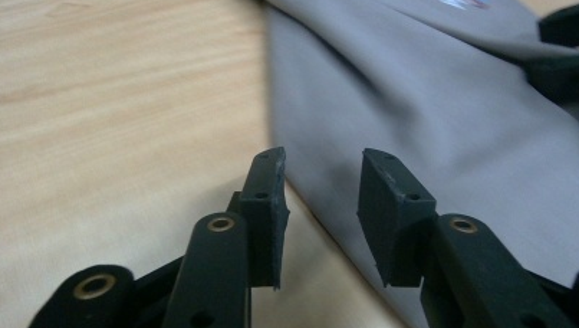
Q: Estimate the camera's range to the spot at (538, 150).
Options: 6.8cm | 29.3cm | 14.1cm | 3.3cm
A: 14.1cm
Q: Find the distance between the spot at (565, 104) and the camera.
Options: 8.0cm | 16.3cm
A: 16.3cm
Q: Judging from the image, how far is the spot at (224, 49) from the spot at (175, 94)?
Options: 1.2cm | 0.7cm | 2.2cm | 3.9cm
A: 3.9cm
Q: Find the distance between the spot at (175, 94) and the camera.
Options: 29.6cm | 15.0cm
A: 15.0cm
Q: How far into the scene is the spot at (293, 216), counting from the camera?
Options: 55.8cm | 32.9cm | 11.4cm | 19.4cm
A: 11.4cm
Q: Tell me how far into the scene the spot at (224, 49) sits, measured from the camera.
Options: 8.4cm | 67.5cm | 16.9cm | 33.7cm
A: 16.9cm
